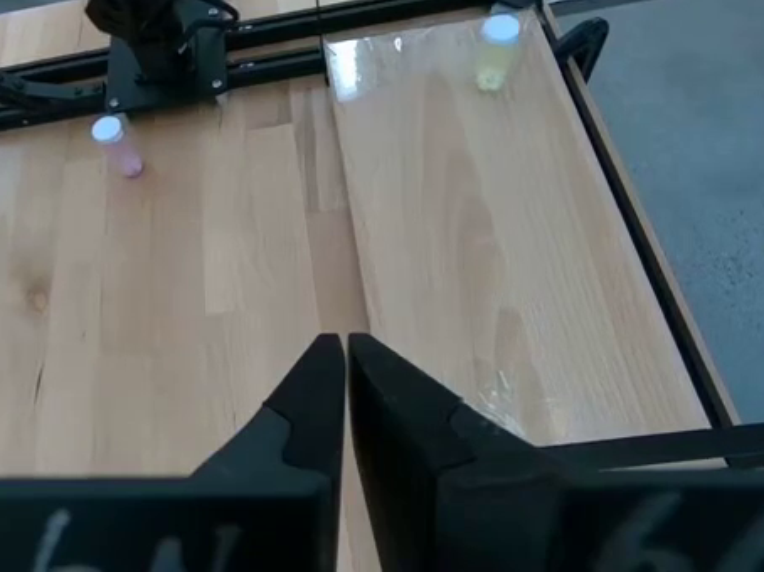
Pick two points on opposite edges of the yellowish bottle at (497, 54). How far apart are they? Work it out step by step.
Real span ≈ 6.2 cm
Endpoints: (494, 89), (502, 13)
Span in pixels = √((502 − 494)² + (89 − 13)²) = 76 px
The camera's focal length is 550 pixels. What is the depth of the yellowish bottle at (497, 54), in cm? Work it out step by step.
Depth = focal length × real span ÷ span in pixels = 550 × 6.2 ÷ 76 = 44.9 cm
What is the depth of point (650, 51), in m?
1.524
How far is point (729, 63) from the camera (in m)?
1.471
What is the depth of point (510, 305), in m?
0.379
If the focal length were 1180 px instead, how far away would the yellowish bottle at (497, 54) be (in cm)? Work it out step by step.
Depth = focal length × real span ÷ span in pixels = 1180 × 6.2 ÷ 76 = 96.3 cm
